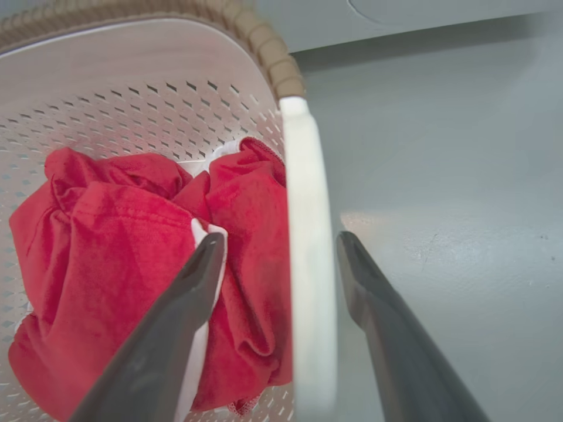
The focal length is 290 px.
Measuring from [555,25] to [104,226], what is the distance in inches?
12.31

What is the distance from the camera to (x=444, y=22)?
0.644 ft

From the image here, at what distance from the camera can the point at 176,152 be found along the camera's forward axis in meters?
0.212

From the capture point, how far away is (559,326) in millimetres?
159

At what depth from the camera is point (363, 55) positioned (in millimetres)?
225

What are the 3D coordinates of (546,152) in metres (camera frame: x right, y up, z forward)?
(0.169, 0.038, 0.177)

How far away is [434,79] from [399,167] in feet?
0.223

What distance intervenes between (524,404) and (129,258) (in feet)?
0.830

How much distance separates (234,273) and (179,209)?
0.179ft

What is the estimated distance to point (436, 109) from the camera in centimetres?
20.3

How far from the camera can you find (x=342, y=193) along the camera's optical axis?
21.3cm

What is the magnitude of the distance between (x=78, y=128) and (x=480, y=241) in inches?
11.01

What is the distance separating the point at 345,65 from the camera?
0.229m

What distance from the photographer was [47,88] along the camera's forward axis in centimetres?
18.2

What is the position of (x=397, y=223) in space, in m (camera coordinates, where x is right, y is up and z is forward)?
(0.081, -0.008, 0.198)

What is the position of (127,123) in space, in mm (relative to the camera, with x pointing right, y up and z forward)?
(-103, 58, 200)

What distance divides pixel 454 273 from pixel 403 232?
0.138 ft

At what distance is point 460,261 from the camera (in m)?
0.183
